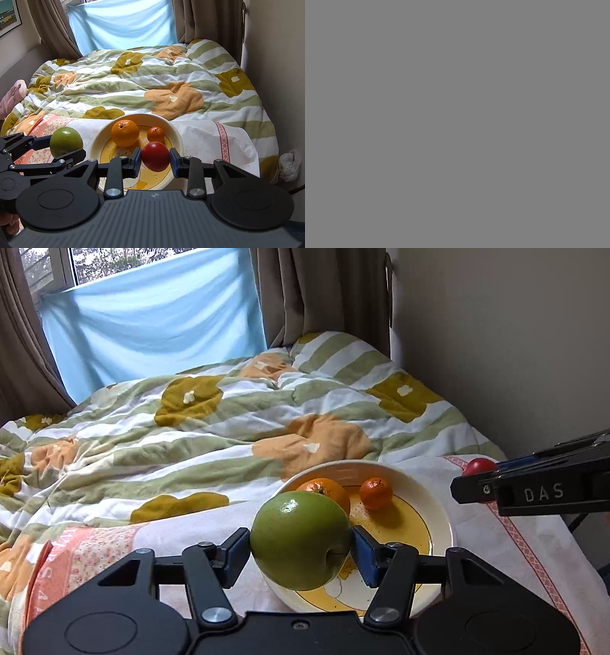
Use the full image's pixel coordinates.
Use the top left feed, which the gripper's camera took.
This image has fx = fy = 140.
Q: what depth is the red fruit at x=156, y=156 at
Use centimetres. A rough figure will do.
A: 13
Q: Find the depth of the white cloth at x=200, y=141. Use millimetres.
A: 295
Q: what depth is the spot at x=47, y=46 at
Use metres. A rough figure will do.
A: 1.17
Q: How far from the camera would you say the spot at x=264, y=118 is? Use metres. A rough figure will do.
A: 0.46
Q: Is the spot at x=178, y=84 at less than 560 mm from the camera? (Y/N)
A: N
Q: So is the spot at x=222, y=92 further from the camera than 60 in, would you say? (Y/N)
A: N
